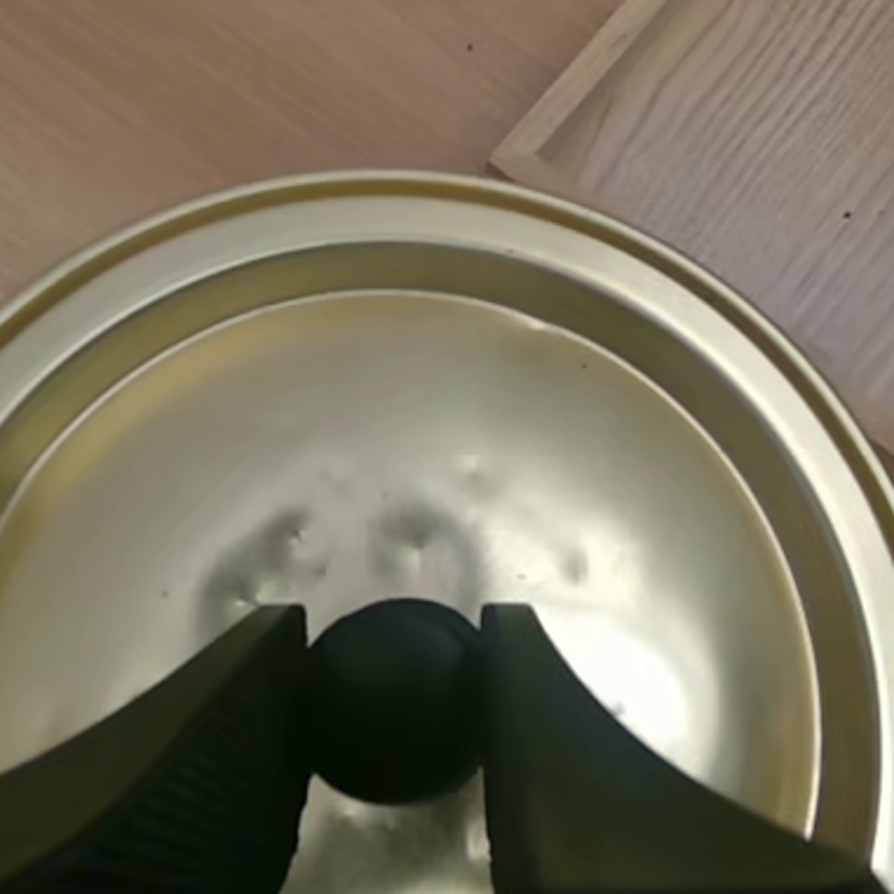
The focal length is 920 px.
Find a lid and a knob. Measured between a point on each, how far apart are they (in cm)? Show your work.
Lid: pixel (430, 442), depth: about 14.6 cm
Knob: pixel (395, 719), depth: about 11.7 cm
Difference across the image: about 3.5 cm
Depth difference = 14.6 - 11.7 = 2.9 cm
Distance = sqrt(difference across the image^2 + depth difference^2) = sqrt(3.5^2 + 2.9^2) = 4.5 cm
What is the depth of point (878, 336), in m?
0.22
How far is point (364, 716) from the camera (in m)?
0.12
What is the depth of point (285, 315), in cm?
15.0
